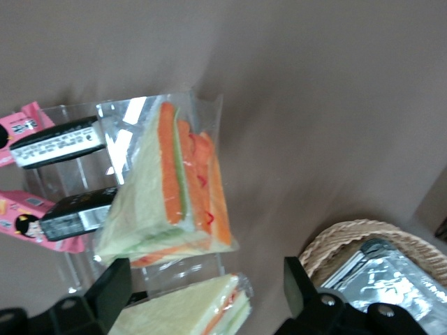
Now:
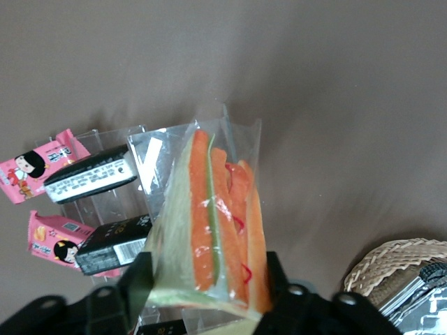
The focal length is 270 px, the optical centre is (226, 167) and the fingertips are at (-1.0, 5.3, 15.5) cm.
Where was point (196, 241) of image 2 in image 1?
[166, 188]
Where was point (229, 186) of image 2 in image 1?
[192, 151]
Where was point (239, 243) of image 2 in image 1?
[202, 194]
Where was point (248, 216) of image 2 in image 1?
[209, 176]
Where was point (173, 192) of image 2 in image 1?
[142, 153]
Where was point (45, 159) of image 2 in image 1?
[8, 130]
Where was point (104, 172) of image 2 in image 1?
[72, 139]
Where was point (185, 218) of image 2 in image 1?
[155, 171]
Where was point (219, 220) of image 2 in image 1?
[185, 174]
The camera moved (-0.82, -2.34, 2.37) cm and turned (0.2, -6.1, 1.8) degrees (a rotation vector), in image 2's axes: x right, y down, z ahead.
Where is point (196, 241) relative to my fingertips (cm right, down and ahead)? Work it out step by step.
In image 1: (166, 188)
Lens distortion: small
Corrected for the turn = (166, 188) rotated by (-0.2, 6.1, -1.8) degrees = (196, 190)
Disparity in y = 190 - 241 = -51 px
Pixels from centre = 190 - 167 = 23 px
Depth = (focal length * move down - pixels from centre * move ahead) / disparity = (270 * (-2.34) - 23 * 2.37) / (-51) = (-631.8 - 54.51) / (-51) = -686.31 / (-51) = 13.5 cm
Right of the camera = (x - centre x) * depth / focal length = (196 - 226) * 13.5 / 270 = -1.5 cm
Down from the camera = (y - centre y) * depth / focal length = (241 - 167) * 13.5 / 270 = 3.7 cm
Offset = (right, down, depth) - fingertips = (-1.5, 3.7, 13.5) - (-1.0, 5.3, 15.5) = (-0.5, -1.6, -2.0) cm
If I closed now, would that point be between the fingertips? no
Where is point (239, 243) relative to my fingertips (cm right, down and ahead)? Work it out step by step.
In image 1: (202, 194)
Lens distortion: small
Corrected for the turn = (202, 194) rotated by (-0.2, 6.1, -1.8) degrees = (232, 195)
Disparity in y = 195 - 243 = -48 px
Pixels from centre = 195 - 167 = 28 px
Depth = (focal length * move down - pixels from centre * move ahead) / disparity = (270 * (-2.34) - 28 * 2.37) / (-48) = (-631.8 - 66.36) / (-48) = -698.16 / (-48) = 14.5 cm
Right of the camera = (x - centre x) * depth / focal length = (239 - 226) * 14.5 / 270 = 0.7 cm
Down from the camera = (y - centre y) * depth / focal length = (243 - 167) * 14.5 / 270 = 4.1 cm
Offset = (right, down, depth) - fingertips = (0.7, 4.1, 14.5) - (-1.0, 5.3, 15.5) = (1.7, -1.2, -1.0) cm
If I closed now, would that point be between the fingertips? maybe
